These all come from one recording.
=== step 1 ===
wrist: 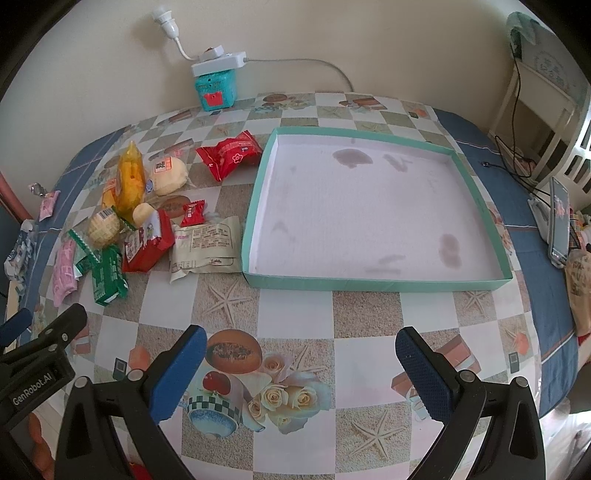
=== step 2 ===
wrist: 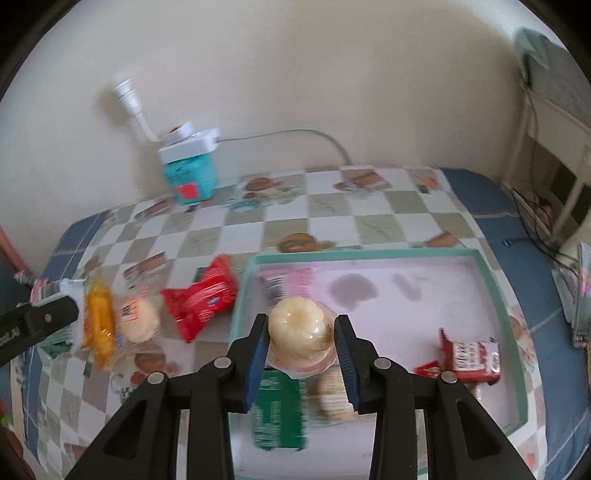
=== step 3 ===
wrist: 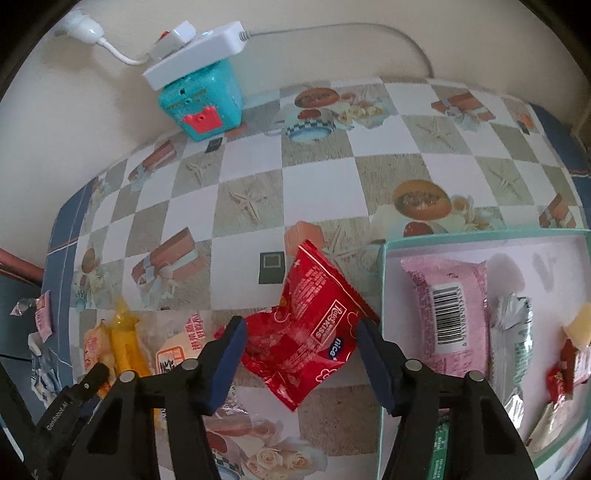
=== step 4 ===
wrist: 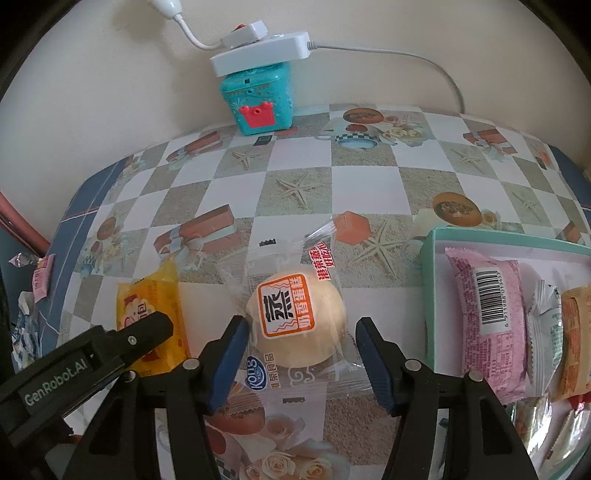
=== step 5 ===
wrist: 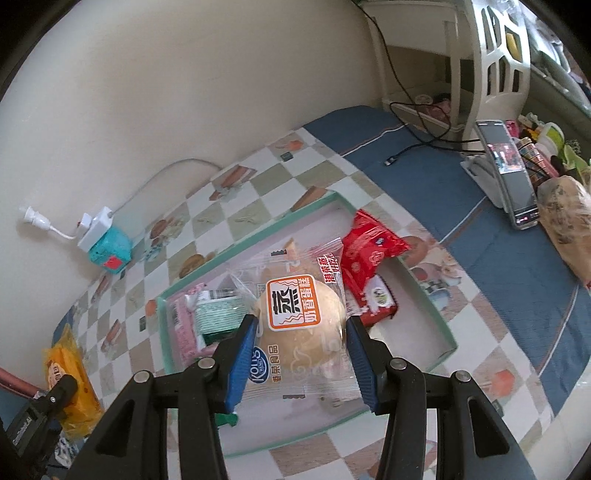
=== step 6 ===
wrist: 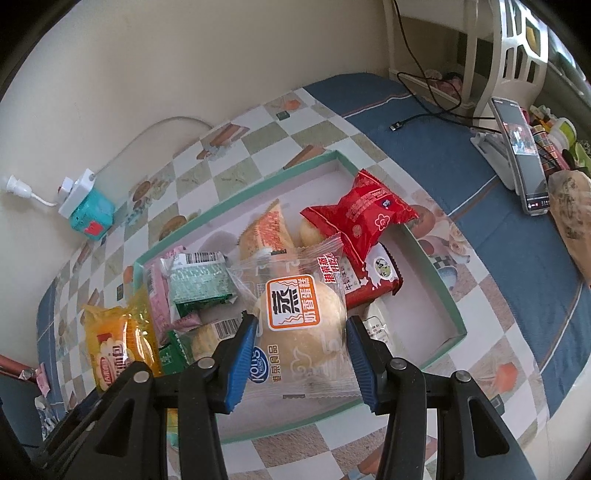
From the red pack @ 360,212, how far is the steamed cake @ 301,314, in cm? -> 9.3
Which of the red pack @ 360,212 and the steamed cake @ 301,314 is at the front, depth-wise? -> steamed cake
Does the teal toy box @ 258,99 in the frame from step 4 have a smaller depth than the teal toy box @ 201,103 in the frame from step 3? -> No.
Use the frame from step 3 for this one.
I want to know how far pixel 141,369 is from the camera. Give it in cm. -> 13.2
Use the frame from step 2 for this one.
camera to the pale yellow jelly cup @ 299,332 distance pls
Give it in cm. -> 9.7
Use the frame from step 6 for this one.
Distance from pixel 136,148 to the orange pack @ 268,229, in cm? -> 37.9
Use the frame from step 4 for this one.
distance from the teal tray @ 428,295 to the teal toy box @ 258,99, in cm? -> 25.9
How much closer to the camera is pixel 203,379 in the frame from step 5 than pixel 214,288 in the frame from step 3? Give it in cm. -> 11.0
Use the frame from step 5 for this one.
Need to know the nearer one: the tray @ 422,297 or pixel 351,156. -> tray @ 422,297
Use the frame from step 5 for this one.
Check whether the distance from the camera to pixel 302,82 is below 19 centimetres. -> No.
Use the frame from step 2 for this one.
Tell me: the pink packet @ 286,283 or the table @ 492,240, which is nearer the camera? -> pink packet
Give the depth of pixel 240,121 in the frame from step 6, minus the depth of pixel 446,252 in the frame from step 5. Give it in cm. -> 12.2
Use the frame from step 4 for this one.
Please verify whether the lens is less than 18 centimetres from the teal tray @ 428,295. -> Yes.
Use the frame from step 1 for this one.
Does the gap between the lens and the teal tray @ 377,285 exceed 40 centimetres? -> No.
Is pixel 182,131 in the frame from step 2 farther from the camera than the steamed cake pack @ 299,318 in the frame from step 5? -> Yes.
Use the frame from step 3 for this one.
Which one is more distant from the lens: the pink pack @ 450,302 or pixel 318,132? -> pixel 318,132
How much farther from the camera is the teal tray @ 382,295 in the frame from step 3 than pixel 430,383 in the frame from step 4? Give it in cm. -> 6.3
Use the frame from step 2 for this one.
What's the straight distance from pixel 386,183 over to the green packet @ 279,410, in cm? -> 38.6
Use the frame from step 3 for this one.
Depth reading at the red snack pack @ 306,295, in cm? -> 12.9
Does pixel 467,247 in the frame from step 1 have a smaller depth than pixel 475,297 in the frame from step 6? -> No.
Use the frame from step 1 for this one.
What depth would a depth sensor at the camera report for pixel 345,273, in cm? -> 21.5
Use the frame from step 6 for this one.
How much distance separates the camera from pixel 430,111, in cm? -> 28.2
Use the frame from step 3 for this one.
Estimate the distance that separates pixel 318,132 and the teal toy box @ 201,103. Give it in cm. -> 13.1
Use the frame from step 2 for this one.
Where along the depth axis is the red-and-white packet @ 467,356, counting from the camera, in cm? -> 15.7
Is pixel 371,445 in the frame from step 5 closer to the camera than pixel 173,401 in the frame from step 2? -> No.
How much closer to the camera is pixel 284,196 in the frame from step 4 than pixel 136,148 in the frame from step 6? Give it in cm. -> 12.2
